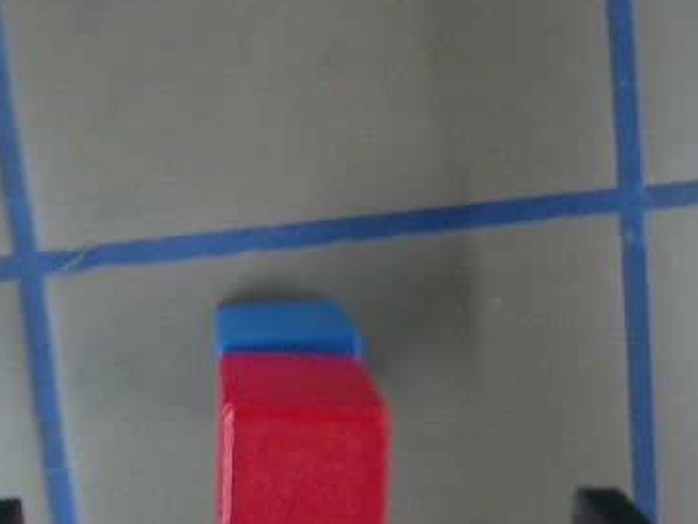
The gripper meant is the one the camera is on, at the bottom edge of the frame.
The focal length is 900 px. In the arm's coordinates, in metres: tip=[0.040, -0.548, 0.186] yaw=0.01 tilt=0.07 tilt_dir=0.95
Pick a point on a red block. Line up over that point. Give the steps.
Red block: at (302, 416)
Going straight down, the gripper lands at: (245, 331)
Error right in the picture ≈ 0.014 m
Error up in the picture ≈ -0.013 m
Picture right, in the arm's axes = (cos(yaw), sin(yaw)) = (cos(0.01), sin(0.01)) = (1.000, 0.010)
Picture up, in the arm's axes = (-sin(yaw), cos(yaw)) = (-0.010, 1.000)
Move = error right * picture right + error up * picture up = 0.014 * (1.000, 0.010) + (-0.013) * (-0.010, 1.000) = (0.014, -0.013) m
Goal = tip + move = (0.040, -0.548) + (0.014, -0.013) = (0.054, -0.561) m
Distance to move = sqrt(0.014^2 + (-0.013)^2) = 0.019 m
Lined up before moving (within 0.02 m)? 0.019 < 0.02, so yes
